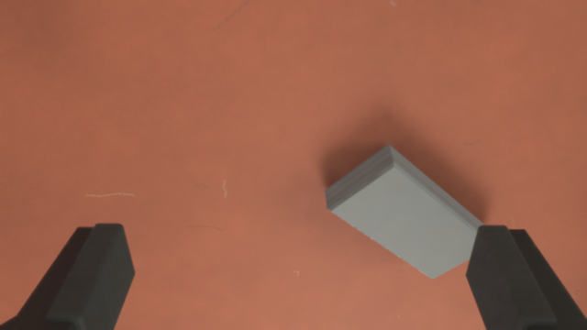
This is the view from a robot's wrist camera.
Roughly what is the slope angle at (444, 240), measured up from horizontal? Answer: about 0°
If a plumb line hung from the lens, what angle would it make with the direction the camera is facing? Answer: about 42°
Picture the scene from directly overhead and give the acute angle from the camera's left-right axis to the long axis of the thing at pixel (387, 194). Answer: about 44°
